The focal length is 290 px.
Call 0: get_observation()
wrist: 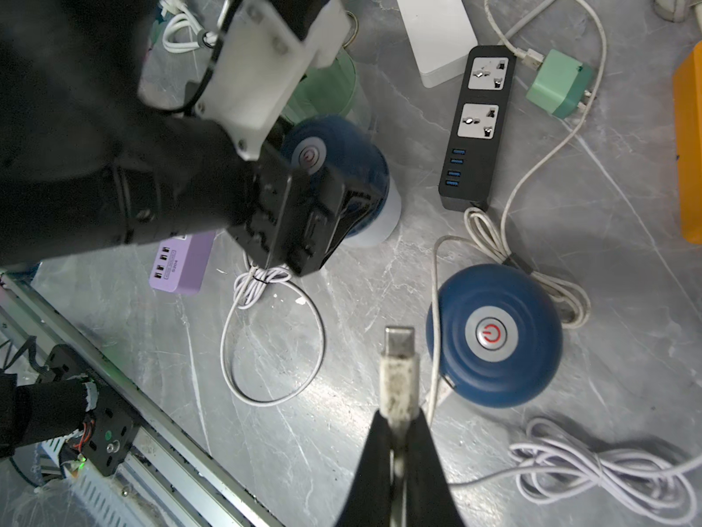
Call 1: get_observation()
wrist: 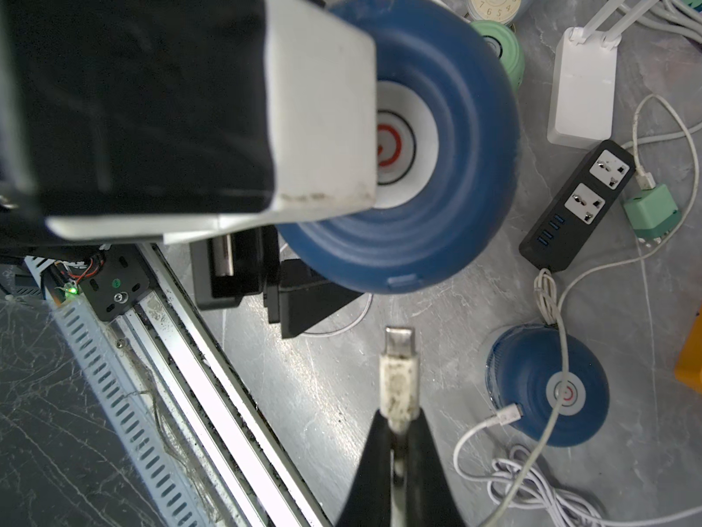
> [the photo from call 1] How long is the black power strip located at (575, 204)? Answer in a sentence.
I'd say 16.3 cm.
